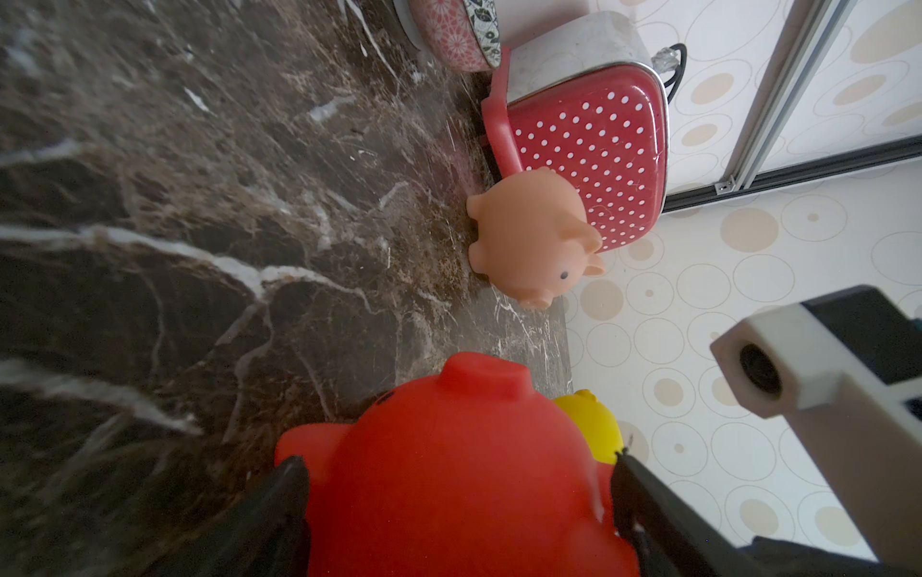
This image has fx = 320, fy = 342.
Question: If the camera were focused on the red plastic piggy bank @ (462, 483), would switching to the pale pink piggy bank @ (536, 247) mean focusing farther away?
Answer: yes

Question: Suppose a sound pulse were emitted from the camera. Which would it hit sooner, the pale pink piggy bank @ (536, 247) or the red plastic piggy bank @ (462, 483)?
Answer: the red plastic piggy bank

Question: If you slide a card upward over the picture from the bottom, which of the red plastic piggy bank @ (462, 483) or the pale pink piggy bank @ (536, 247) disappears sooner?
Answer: the red plastic piggy bank

